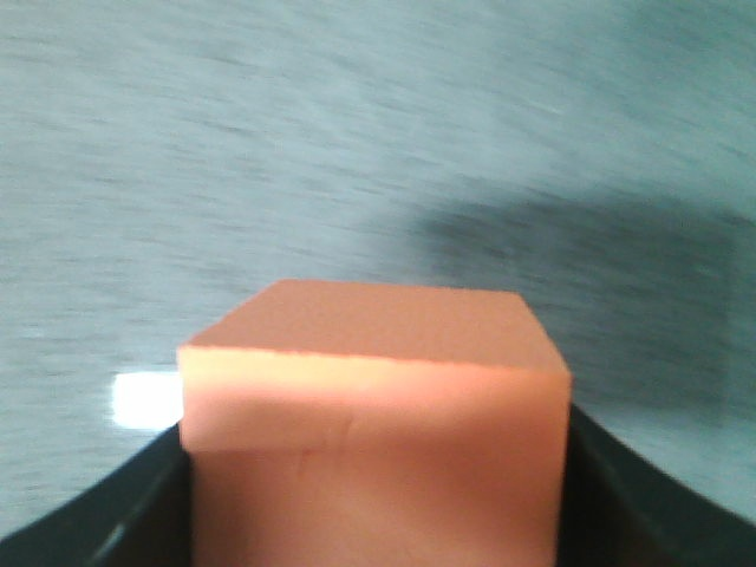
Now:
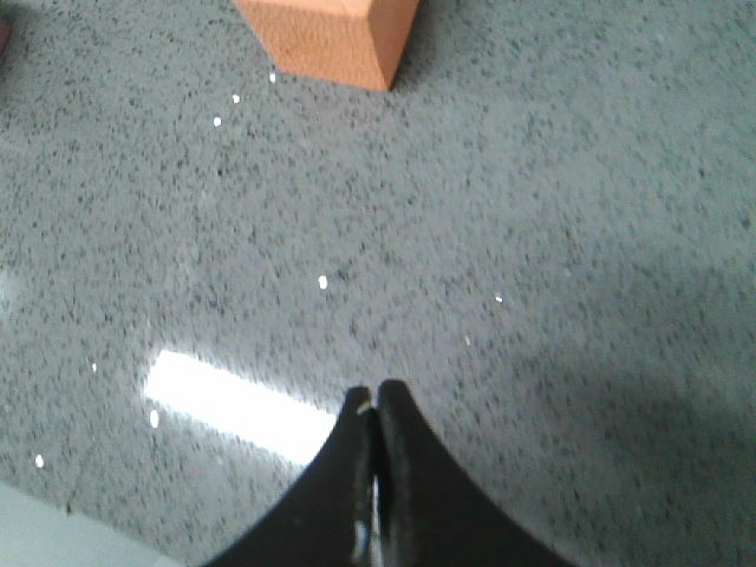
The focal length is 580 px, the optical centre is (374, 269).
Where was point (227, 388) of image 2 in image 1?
out of view
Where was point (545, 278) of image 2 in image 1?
out of view
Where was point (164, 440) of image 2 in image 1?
out of view
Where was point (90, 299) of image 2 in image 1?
out of view
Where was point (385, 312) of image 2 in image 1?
out of view
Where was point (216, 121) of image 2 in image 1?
out of view
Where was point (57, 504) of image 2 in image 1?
out of view
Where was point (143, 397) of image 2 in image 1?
out of view
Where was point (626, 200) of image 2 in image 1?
out of view
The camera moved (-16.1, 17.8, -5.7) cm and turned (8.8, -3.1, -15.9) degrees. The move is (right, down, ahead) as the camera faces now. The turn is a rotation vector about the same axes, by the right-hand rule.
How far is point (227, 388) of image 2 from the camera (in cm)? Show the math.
Match in image 1: out of view, so can't triangulate
Depth by eye: about 26.7 cm
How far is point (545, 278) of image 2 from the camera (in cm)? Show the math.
Match in image 1: out of view, so can't triangulate
Depth by eye: about 25.0 cm
